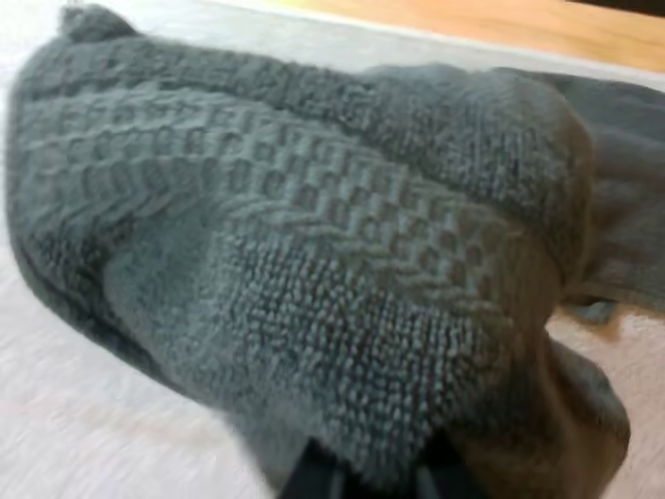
Range to point 394,26 in centimetres? Just the number.
Answer: 42.6
Depth ordering question: point 638,221 in front of point 429,18 relative to the camera?
Answer: yes
What's the difference between how far point 22,52 is and how far point 611,329 is from the camera in centimetres? Just the number.
Answer: 6.5
